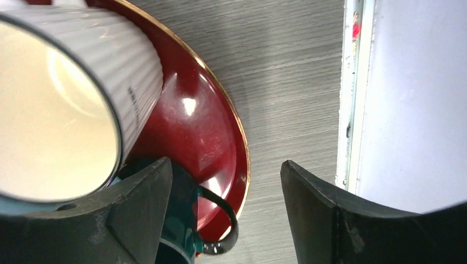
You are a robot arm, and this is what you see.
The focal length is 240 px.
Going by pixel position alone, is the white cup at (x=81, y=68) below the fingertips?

No.

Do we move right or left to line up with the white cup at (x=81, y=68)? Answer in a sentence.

The answer is left.

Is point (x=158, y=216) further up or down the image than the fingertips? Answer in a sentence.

In the image, point (x=158, y=216) appears further down.

